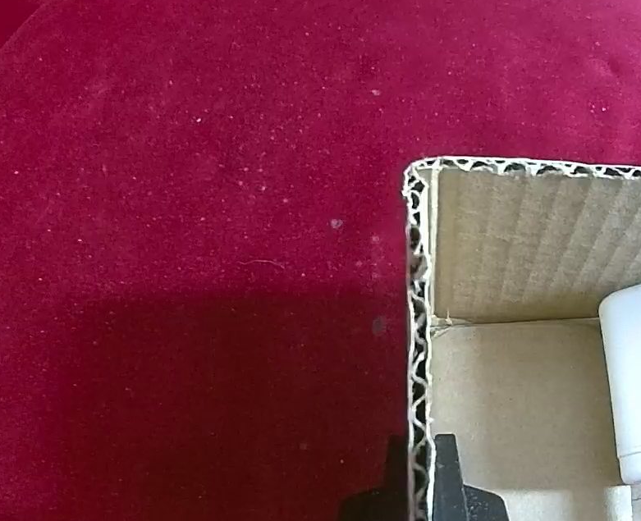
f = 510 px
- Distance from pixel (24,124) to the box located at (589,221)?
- ~271mm
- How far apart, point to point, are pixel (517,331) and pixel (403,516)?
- ~73mm
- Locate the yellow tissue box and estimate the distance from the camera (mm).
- no yellow tissue box in this image
